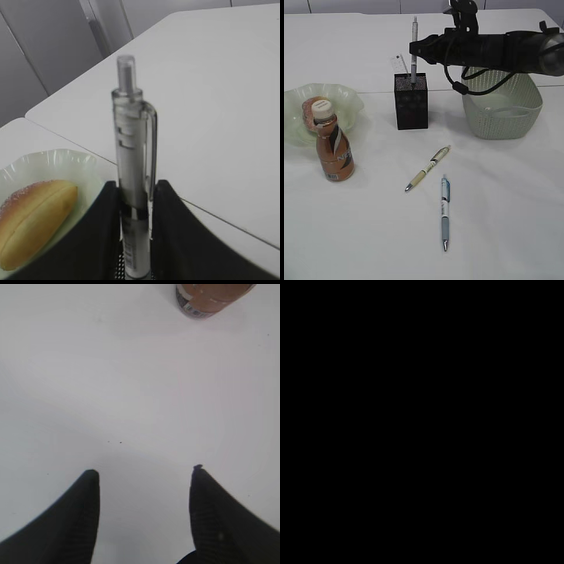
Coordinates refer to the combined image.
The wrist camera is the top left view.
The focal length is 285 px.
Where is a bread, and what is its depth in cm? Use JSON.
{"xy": [31, 219], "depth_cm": 32.1}
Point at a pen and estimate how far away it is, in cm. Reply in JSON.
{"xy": [131, 169], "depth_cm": 10.2}
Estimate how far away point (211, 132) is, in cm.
42.1
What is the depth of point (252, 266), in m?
0.064
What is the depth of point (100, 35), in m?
1.444
